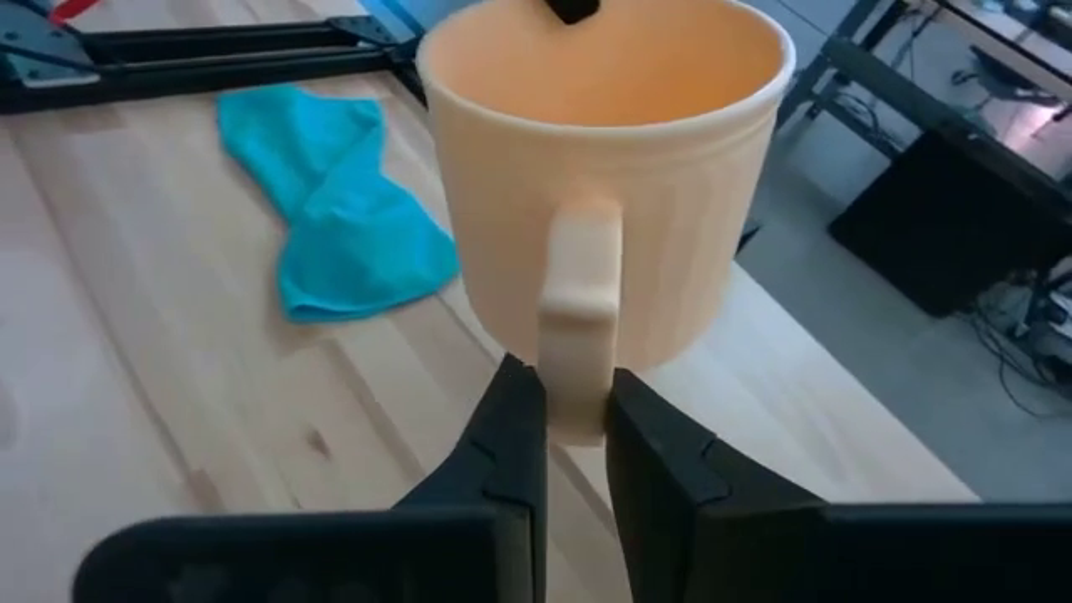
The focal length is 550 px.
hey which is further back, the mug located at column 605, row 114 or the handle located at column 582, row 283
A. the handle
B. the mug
B
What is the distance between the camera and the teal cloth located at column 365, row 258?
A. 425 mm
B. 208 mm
A
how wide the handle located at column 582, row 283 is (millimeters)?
13 mm.
